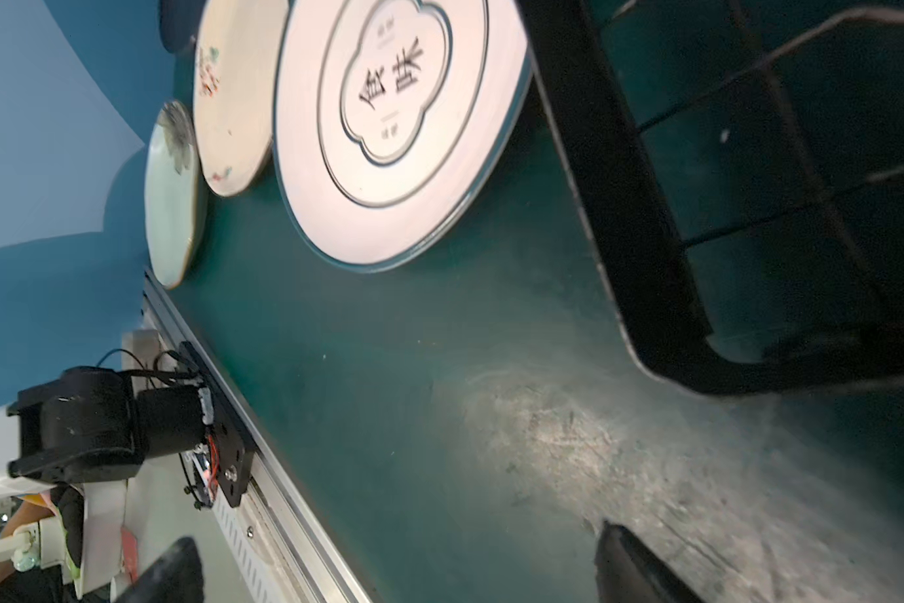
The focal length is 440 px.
**Would a gripper entering from the right border of the photo reach the dish rack at (805,248) sooner than one entering from the left border?
[a] no
[b] yes**
[b]

**To hold on to the part of the dish rack at (805,248) with a single half-width crop, which side should I cut away, right or left?
[a] left
[b] right**
[a]

